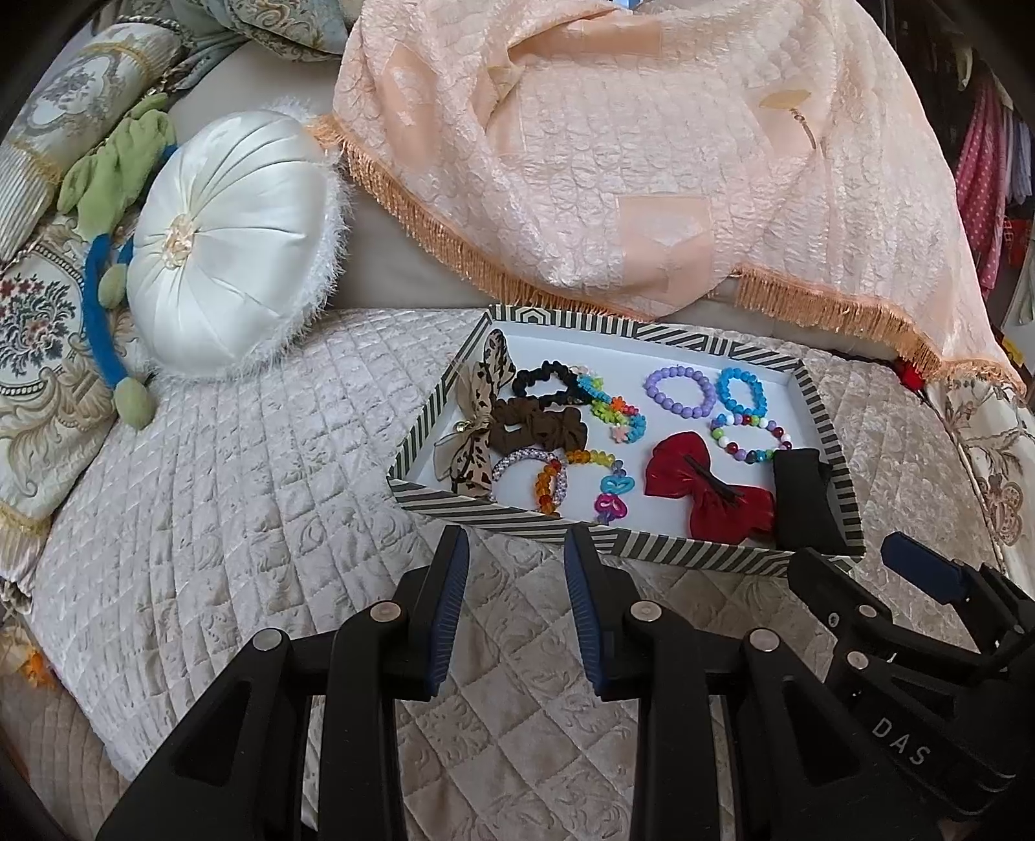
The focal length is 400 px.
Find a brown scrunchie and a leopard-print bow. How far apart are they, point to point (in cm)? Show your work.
Brown scrunchie: at (555, 430), depth ≈ 29.2 cm
Leopard-print bow: at (465, 477), depth ≈ 24.6 cm
Difference in the image plane ≈ 6.7 cm
Depth difference = 29.2 − 24.6 = 4.6 cm
Distance = √(difference in the image plane² + depth difference²) = √(6.7² + 4.6²) = 8.1 cm
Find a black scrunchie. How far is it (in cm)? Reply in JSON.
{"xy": [573, 395], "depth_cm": 31.8}
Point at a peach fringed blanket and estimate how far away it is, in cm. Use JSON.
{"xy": [573, 152], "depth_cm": 35.3}
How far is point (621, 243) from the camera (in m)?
0.366
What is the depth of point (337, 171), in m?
0.357
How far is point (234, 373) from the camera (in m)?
0.377
